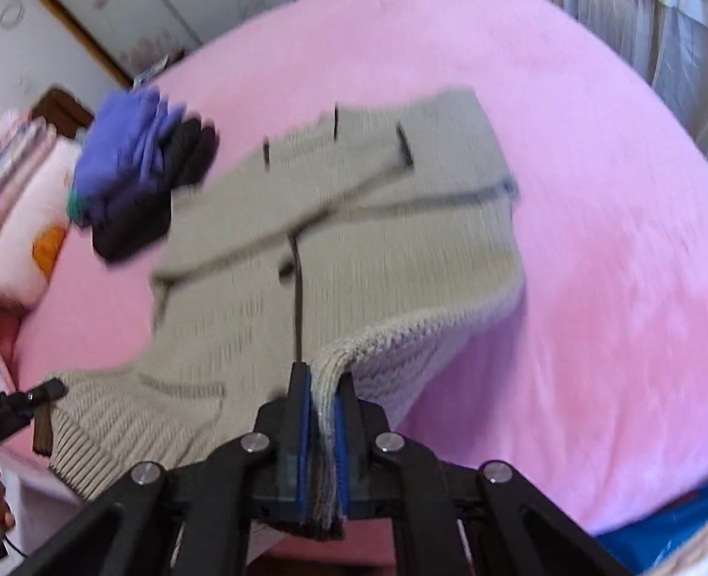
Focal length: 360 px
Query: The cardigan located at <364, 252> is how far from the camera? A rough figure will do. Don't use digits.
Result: thirty-nine centimetres
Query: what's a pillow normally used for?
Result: It supports your head and neck while you sleep or rest.
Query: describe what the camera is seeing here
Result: A black gripper is holding the edge of a beige knitted garment that's partly folded on a pink surface, with a small pile of purple and black clothes nearby.
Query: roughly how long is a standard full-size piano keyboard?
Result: About 1.2 metres, or around 4 feet, for 88 keys.
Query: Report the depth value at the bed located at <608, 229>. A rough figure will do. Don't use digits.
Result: thirty centimetres
